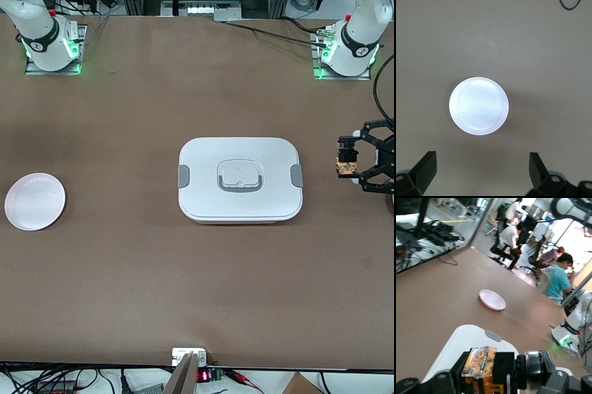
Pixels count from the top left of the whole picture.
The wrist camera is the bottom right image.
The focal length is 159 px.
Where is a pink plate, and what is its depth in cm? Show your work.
Pixel: (491, 299)
Opposite edges: (479, 293), (505, 307)
Size in pixels = √((505 - 479)² + (307 - 293)²) = 30 px
True size ≈ 19.2 cm
Distance = focal length · true size / size in pixels = 159 · 19.2 / 30 = 101.8 cm
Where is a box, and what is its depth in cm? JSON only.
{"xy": [461, 343], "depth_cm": 45.4}
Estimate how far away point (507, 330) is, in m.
0.88
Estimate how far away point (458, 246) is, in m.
1.42
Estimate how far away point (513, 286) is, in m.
1.42
